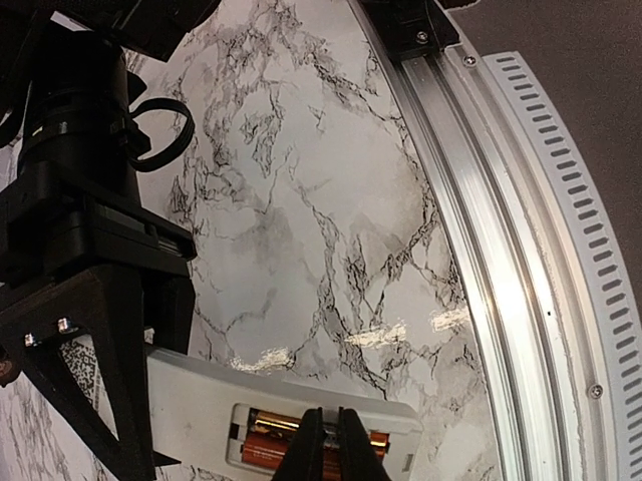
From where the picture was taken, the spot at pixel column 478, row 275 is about 0.210 meters away.
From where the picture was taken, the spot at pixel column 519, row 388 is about 0.185 meters away.
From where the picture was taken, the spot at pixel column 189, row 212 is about 0.285 meters away.
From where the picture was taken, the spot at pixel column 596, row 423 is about 0.161 meters away.
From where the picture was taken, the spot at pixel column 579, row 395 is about 0.170 meters away.
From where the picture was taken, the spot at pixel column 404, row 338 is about 0.214 meters away.
